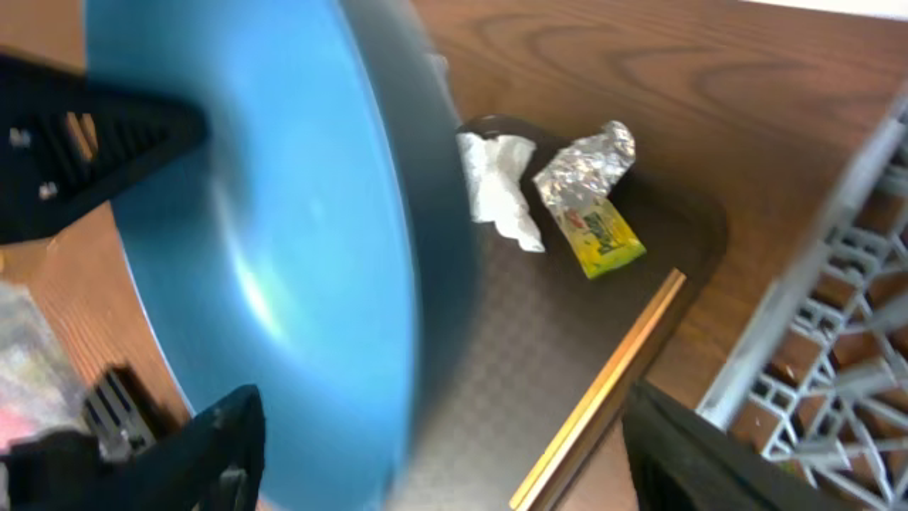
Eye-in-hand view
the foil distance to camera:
436 millimeters
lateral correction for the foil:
Right
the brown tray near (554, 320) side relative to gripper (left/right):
Right
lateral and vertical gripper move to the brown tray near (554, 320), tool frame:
Right: 92 millimeters and down: 157 millimeters
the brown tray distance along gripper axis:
282 millimeters
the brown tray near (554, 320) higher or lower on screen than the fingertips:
Higher
